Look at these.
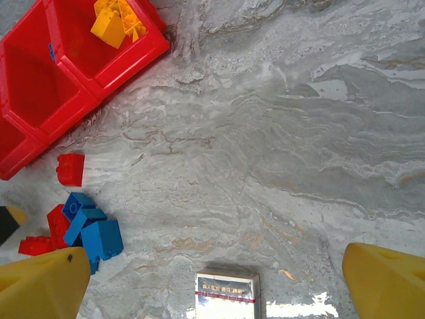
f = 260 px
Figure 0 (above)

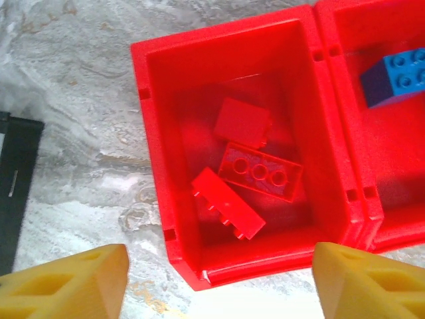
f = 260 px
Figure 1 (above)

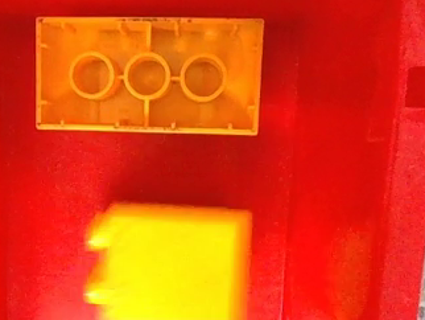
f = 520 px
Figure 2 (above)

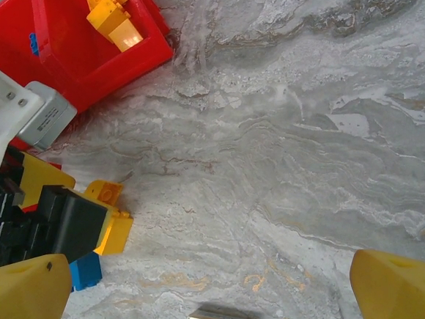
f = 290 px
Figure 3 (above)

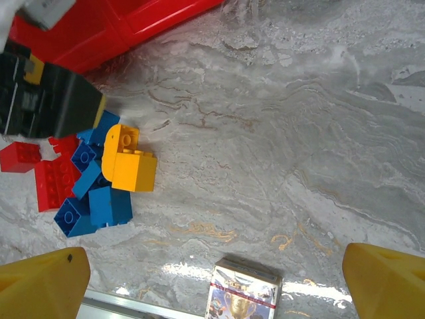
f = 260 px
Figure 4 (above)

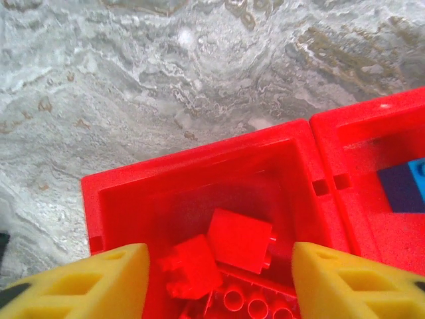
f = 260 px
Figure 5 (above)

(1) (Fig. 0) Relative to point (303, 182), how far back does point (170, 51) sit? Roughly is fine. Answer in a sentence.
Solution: Subtracting the depth of point (303, 182) from that of point (170, 51) gives 0.10 m.
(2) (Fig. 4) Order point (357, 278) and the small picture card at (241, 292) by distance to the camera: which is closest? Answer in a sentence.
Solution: When point (357, 278) and the small picture card at (241, 292) are compared by distance to the camera, the closer is point (357, 278).
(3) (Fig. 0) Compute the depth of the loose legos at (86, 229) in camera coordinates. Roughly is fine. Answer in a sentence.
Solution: From where the picture was taken, the loose legos at (86, 229) is about 0.31 m away.
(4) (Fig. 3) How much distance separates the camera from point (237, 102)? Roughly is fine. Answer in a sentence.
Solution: Along the camera's viewing axis, point (237, 102) is 0.29 m out.
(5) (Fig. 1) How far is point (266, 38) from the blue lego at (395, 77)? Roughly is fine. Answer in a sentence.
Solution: The real-world distance between point (266, 38) and the blue lego at (395, 77) is approximately 0.10 m.
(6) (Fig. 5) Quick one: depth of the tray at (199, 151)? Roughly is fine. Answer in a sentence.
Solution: From the lens, the tray at (199, 151) is about 0.13 m away.
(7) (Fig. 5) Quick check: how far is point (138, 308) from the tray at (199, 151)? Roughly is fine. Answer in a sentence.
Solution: Going straight from point (138, 308) to the tray at (199, 151) covers 0.07 m.
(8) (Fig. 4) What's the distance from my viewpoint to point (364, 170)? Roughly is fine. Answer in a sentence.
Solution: As far as I can tell, point (364, 170) is 0.21 m from the camera.
